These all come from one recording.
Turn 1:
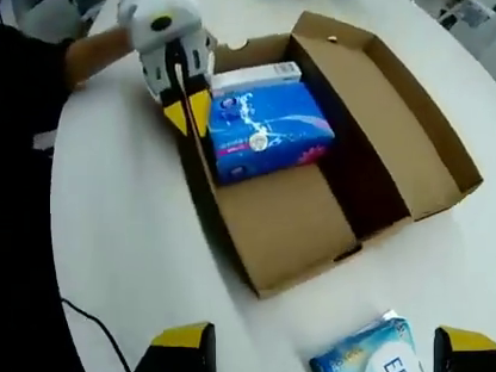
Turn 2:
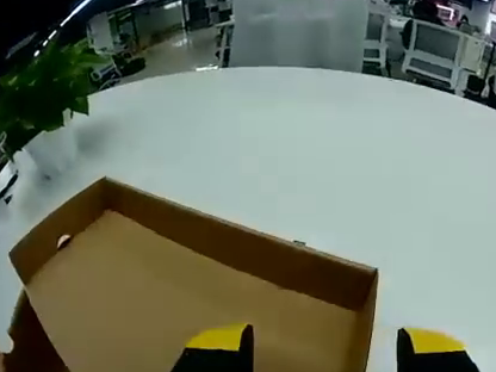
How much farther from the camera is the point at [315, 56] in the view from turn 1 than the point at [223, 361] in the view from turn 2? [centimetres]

22.3

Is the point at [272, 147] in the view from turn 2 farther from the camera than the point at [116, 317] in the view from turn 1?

yes

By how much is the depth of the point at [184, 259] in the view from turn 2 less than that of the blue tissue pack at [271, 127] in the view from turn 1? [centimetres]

7.5

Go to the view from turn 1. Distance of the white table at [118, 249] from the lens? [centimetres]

28.1

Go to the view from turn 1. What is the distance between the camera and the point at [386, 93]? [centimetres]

31.3

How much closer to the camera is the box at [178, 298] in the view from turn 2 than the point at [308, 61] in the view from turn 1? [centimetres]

12.5

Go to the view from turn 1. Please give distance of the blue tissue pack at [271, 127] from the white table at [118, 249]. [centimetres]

23.5

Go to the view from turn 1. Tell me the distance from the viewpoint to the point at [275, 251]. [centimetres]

26.8

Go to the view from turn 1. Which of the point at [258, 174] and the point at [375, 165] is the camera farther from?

point at [258, 174]

